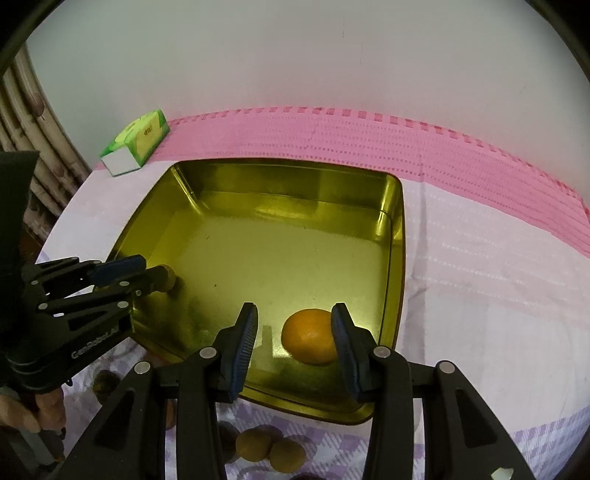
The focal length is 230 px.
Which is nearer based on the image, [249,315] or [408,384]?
[408,384]

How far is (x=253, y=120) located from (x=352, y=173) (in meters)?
0.250

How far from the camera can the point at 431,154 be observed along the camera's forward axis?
0.242m

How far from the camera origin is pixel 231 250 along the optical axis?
0.204 metres

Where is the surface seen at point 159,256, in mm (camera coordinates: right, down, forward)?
(-143, 5, 212)

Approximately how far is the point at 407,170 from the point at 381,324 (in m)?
0.181

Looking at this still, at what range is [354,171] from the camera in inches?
6.75

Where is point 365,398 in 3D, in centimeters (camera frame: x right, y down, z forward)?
(2.5, 5.0, 6.3)

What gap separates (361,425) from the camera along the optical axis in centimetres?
11.6

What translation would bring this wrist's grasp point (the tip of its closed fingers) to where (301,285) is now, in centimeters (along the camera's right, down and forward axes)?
(0.5, -1.0, 4.8)

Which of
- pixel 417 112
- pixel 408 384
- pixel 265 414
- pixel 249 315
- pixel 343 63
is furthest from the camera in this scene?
pixel 417 112

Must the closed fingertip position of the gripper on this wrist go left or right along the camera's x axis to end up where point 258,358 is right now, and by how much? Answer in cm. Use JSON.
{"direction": "left", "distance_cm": 2.6}

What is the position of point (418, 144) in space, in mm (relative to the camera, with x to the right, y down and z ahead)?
(173, -148, 254)

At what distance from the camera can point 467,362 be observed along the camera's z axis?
12.1 cm

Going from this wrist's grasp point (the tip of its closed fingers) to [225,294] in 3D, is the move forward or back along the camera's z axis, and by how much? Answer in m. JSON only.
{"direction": "forward", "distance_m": 0.052}

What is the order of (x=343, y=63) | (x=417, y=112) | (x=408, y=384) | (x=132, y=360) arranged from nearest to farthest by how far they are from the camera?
(x=408, y=384), (x=132, y=360), (x=343, y=63), (x=417, y=112)

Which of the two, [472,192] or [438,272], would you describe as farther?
[472,192]

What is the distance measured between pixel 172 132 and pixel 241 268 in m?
0.383

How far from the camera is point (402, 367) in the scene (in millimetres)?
65

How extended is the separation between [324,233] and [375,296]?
7.2cm

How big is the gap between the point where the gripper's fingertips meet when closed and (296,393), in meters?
0.062

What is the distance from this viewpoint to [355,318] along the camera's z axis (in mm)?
157

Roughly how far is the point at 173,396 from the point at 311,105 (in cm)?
40.8

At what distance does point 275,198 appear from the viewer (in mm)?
228

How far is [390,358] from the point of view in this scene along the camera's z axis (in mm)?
70

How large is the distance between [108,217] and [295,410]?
371 mm

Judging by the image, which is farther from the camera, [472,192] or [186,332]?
[472,192]
